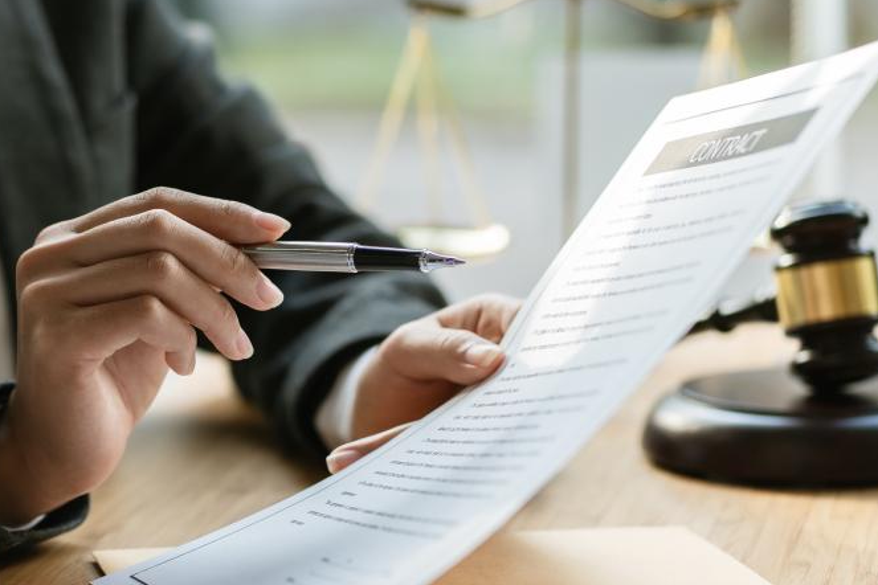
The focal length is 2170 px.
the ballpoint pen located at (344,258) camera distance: 96 centimeters
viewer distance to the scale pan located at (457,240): 157 centimeters
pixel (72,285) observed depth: 99 centimeters
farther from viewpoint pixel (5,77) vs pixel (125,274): Pixel (5,77)
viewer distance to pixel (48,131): 132 centimeters
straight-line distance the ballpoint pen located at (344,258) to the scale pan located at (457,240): 62 centimeters
